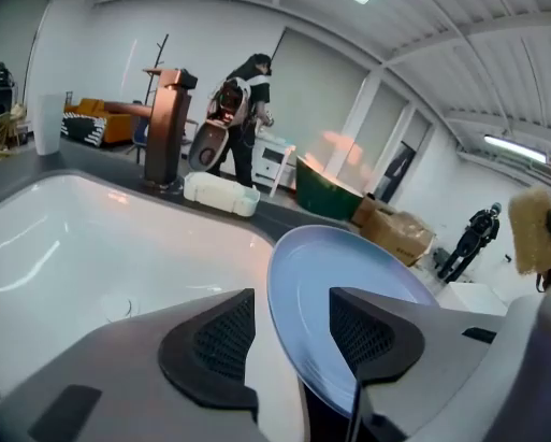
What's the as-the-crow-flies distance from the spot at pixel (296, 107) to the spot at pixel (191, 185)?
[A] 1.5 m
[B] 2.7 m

B

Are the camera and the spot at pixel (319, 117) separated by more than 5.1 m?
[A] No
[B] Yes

A

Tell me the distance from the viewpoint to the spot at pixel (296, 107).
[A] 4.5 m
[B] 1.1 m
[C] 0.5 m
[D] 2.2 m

D

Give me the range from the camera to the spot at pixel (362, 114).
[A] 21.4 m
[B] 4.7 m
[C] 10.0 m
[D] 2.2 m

D

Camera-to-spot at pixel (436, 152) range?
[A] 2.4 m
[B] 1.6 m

A

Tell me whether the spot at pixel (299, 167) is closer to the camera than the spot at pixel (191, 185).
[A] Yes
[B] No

B

